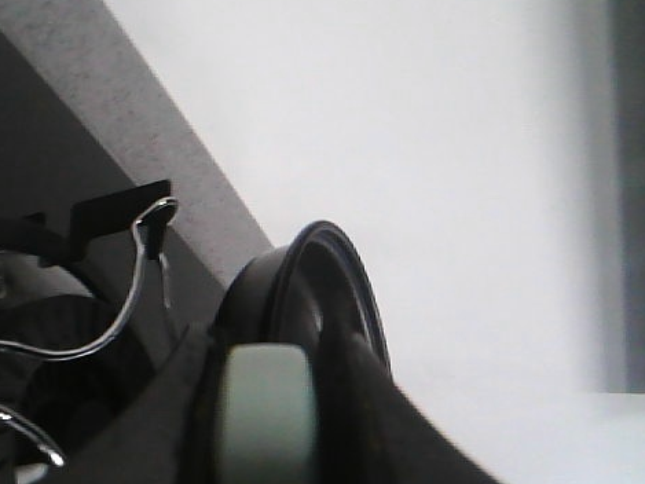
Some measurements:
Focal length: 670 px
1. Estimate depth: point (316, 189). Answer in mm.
~540 mm.
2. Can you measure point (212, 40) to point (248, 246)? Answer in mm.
~179 mm.
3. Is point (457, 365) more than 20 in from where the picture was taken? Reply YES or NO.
YES.
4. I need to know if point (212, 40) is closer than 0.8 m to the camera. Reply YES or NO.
YES.
